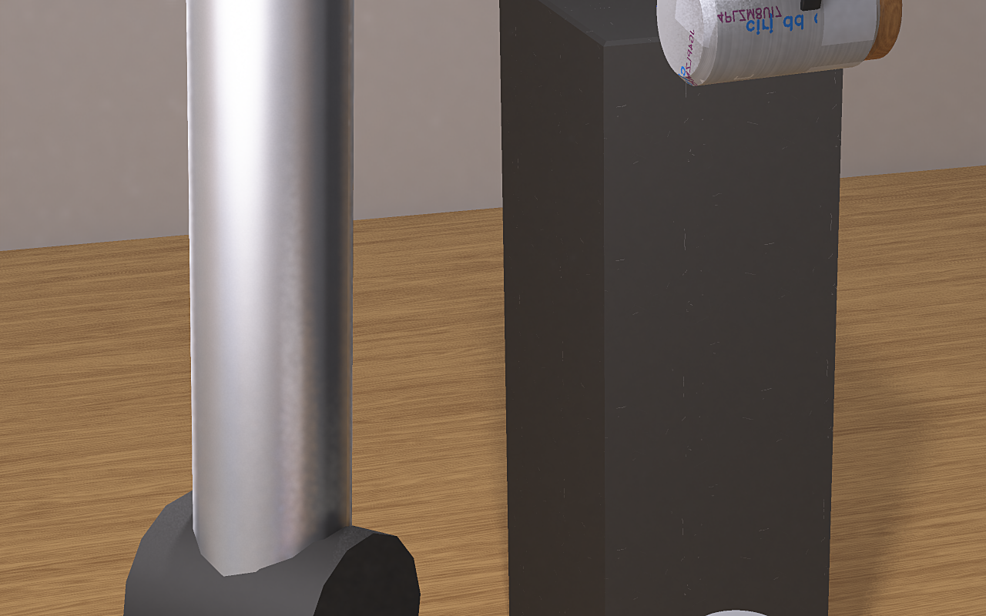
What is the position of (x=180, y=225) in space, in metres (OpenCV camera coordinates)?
(-0.520, -0.138, 4.458)

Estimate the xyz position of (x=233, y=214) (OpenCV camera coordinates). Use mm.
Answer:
(-111, -40, 1147)

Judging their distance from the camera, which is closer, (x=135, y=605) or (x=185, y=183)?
(x=135, y=605)

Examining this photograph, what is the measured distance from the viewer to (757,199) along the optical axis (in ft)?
8.379

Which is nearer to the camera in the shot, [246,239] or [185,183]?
[246,239]

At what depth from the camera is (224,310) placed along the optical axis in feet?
3.808

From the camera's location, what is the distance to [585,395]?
8.651 feet

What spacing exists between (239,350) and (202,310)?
2.5 centimetres

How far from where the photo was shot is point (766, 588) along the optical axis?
106.08 inches

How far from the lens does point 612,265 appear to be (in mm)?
2533

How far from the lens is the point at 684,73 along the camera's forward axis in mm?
1580

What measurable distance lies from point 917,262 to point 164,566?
3.167m

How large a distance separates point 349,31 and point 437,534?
218.8 cm

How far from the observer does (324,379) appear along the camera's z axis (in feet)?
3.854

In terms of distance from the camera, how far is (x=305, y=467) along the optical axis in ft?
3.874

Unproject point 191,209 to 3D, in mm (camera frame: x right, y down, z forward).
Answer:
(-132, -43, 1171)

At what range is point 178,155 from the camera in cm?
441.9

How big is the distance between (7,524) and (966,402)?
131.2cm

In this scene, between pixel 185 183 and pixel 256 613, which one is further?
pixel 185 183

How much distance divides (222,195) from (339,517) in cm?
16.0

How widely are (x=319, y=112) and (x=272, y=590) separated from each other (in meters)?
0.213
